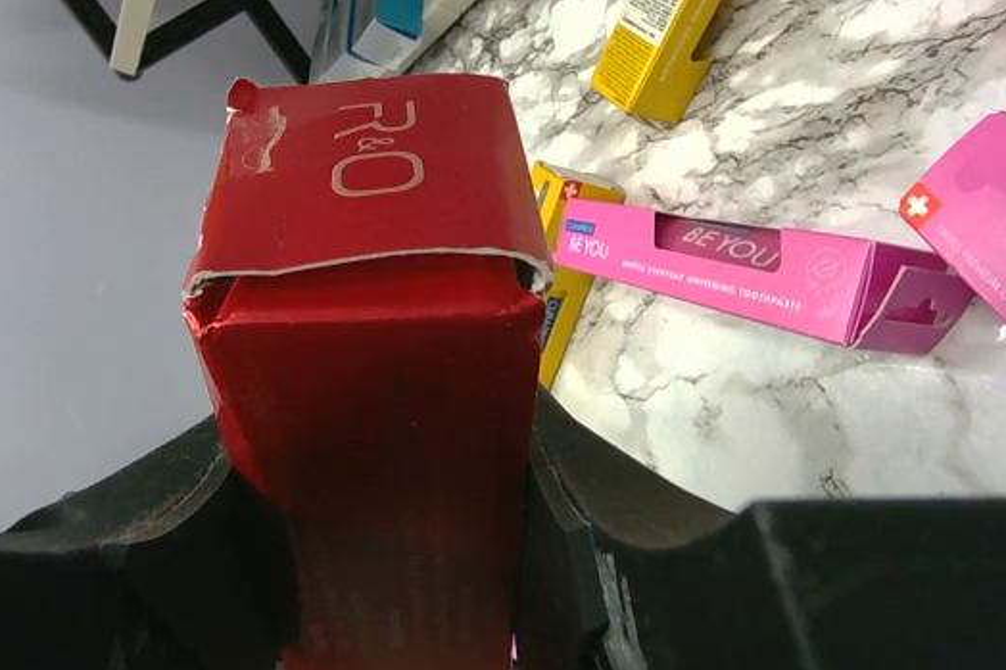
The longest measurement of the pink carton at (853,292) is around 6 inches.
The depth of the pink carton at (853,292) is 9 inches.
